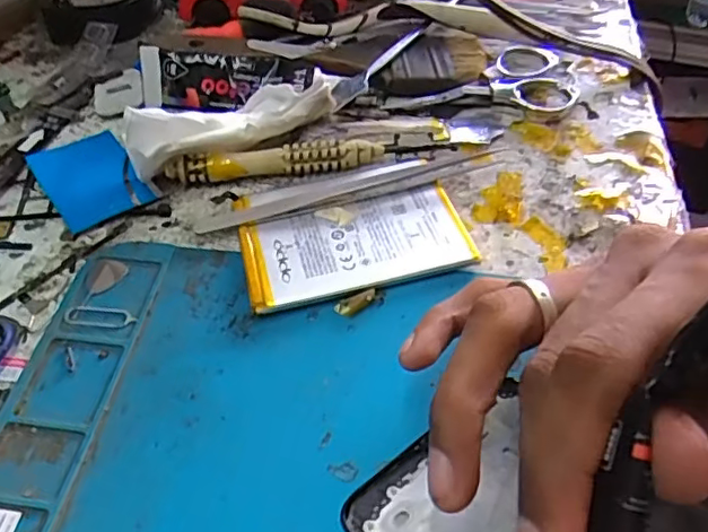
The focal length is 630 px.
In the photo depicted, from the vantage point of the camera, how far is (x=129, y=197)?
269 millimetres

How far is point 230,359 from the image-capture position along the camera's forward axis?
218mm

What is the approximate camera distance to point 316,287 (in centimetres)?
23.1

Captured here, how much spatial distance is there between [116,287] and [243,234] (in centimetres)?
5.1

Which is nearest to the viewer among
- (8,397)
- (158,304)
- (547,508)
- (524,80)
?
(547,508)

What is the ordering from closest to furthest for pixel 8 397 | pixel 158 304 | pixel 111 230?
pixel 8 397 → pixel 158 304 → pixel 111 230

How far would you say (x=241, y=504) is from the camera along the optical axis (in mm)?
189

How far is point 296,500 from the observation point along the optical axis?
18.9 centimetres

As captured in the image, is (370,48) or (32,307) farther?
(370,48)

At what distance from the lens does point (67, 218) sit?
0.865 feet

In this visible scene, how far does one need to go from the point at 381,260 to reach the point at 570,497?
0.129 m

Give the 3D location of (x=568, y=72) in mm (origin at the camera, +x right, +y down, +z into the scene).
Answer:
(112, -101, 324)

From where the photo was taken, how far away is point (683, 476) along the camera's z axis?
0.380ft

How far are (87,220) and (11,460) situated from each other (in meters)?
0.101

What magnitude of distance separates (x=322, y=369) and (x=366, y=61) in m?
0.177

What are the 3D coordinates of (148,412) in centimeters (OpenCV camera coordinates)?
(-6.6, 4.7, 20.6)

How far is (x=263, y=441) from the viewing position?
201mm

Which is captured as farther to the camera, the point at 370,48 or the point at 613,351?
the point at 370,48

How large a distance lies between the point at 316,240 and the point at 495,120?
0.116 meters

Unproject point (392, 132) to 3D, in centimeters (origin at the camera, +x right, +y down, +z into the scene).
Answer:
(1.8, -6.2, 28.9)

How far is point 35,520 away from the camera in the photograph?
187 millimetres

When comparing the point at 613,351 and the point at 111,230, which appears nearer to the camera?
the point at 613,351

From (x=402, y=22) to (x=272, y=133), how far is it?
0.378 ft
